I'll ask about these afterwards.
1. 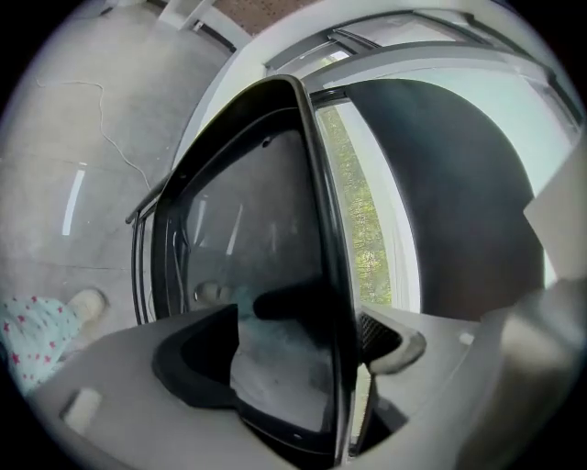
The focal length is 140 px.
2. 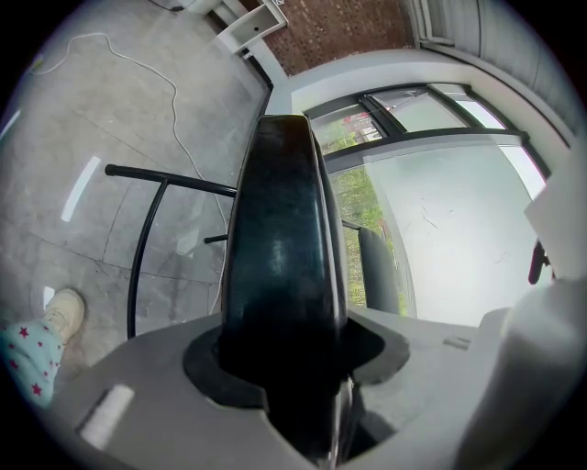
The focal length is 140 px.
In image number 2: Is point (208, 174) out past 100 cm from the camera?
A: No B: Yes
A
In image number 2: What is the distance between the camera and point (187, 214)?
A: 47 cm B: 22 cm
A
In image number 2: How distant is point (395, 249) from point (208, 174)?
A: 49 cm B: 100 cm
B
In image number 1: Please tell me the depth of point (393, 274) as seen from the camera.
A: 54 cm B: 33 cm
B
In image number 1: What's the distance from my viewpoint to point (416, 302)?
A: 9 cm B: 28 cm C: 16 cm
B
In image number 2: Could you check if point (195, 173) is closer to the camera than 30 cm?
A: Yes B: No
B
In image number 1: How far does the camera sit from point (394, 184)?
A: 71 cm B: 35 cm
B
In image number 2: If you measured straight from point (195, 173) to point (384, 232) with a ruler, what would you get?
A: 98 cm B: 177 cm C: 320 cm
A
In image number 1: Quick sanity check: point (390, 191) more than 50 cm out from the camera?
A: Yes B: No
B
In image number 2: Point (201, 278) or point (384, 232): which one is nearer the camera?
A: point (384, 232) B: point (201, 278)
B
